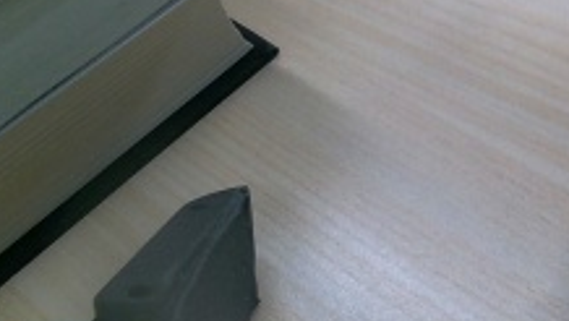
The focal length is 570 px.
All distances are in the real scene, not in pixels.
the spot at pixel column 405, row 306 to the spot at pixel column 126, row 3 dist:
6.8 cm
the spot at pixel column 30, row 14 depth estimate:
8.1 cm
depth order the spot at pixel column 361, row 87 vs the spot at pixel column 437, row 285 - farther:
the spot at pixel column 361, row 87
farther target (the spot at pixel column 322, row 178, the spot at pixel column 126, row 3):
the spot at pixel column 322, row 178
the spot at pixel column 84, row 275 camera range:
11.6 cm
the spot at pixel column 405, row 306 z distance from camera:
10.1 cm
